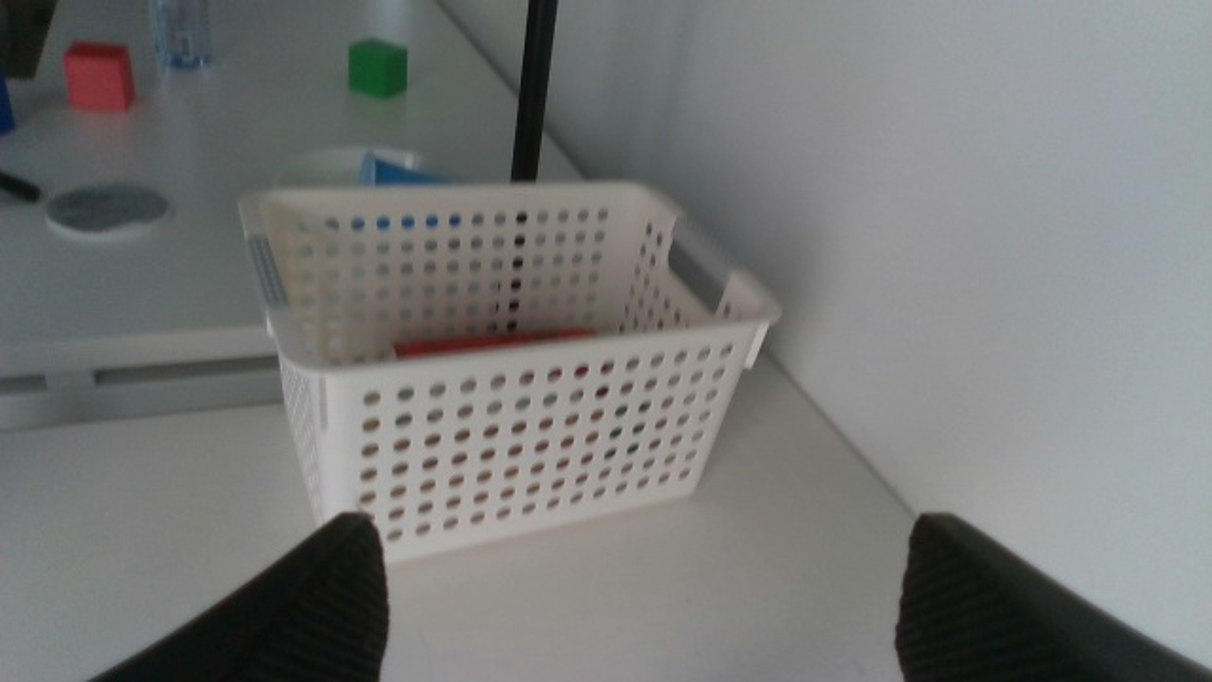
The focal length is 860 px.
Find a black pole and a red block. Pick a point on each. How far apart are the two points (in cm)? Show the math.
Black pole: pixel (536, 86), depth ≈ 56.9 cm
Red block: pixel (99, 74), depth ≈ 84.2 cm
Difference across the image ≈ 45.9 cm
Depth difference = 84.2 − 56.9 = 27.3 cm
Distance = √(difference across the image² + depth difference²) = √(45.9² + 27.3²) = 53.4 cm
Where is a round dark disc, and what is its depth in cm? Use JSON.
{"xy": [105, 205], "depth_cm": 71.2}
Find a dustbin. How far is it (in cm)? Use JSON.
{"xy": [512, 417], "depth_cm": 44.0}
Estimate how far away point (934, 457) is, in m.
0.586
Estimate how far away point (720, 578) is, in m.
0.517
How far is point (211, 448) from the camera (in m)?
0.539
